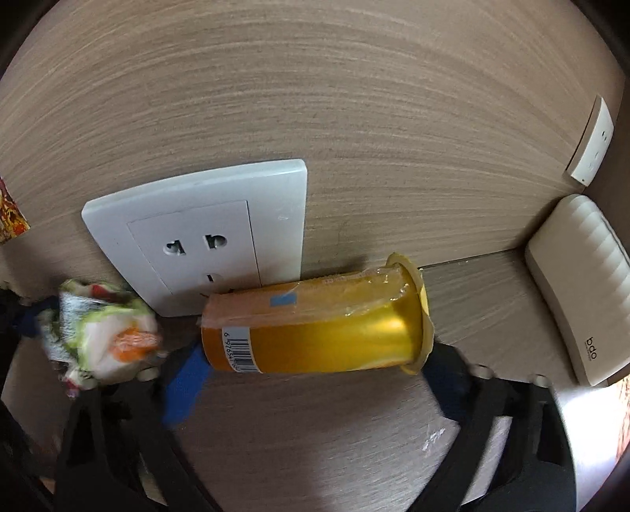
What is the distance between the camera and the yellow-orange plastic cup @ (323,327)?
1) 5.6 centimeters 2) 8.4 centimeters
2)
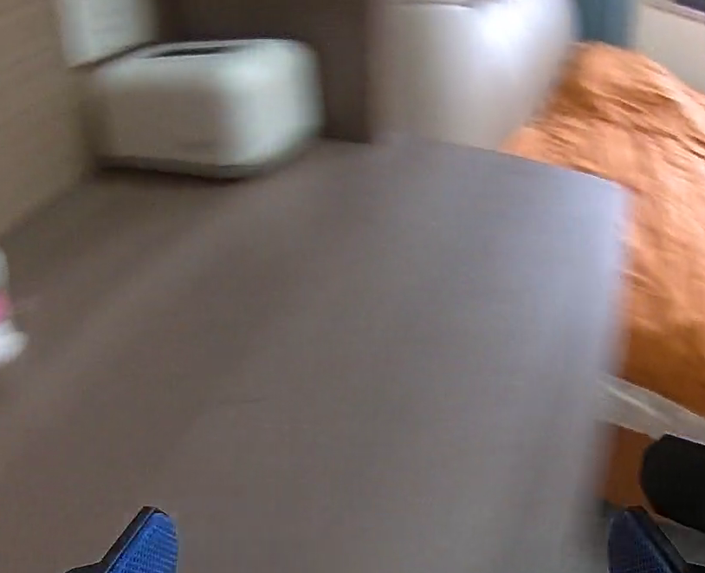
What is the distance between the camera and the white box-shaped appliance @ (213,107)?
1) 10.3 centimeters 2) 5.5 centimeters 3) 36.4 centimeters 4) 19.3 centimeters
3)
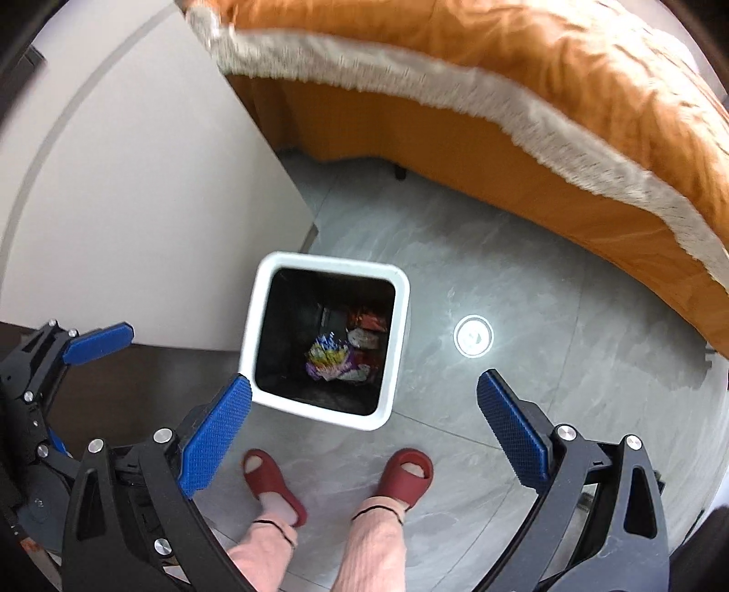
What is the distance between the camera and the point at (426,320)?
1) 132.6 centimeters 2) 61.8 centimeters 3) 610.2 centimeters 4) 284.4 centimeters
2)
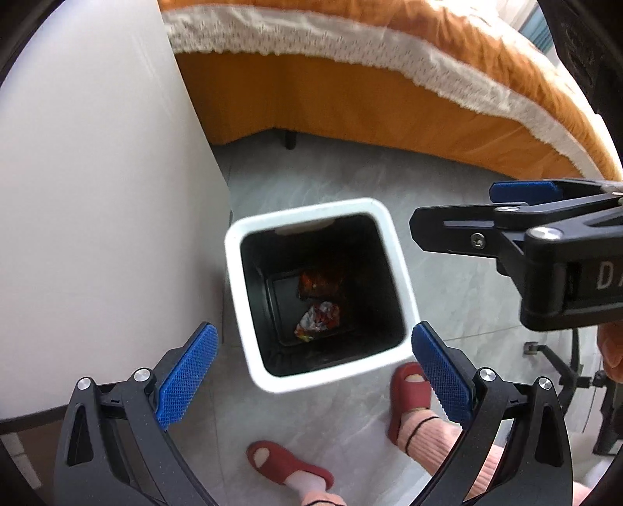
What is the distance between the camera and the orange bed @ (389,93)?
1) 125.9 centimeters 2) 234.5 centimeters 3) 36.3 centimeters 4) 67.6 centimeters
3)
